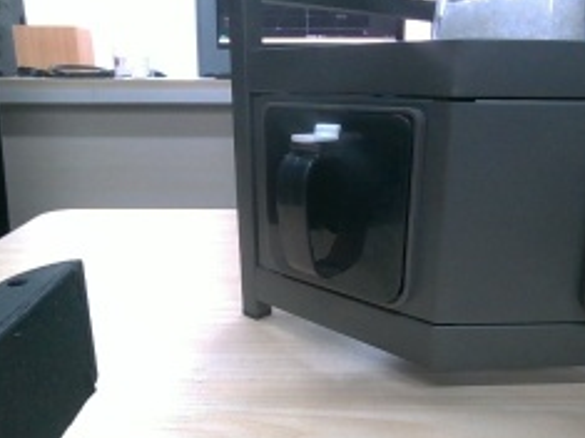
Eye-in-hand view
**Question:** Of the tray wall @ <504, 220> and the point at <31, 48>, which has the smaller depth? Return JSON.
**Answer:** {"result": "tray wall @ <504, 220>"}

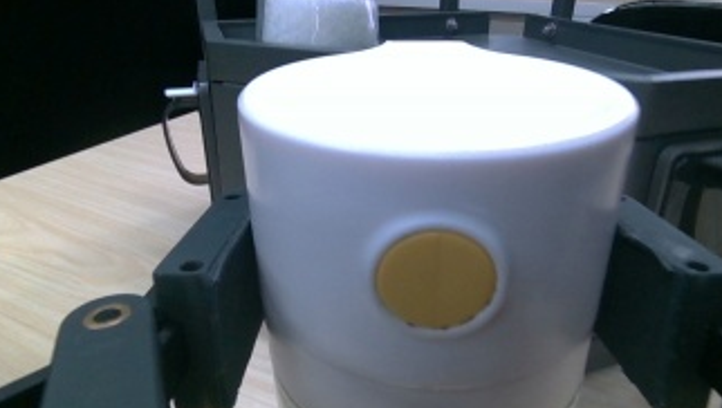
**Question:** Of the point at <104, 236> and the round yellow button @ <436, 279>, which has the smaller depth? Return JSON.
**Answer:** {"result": "round yellow button @ <436, 279>"}

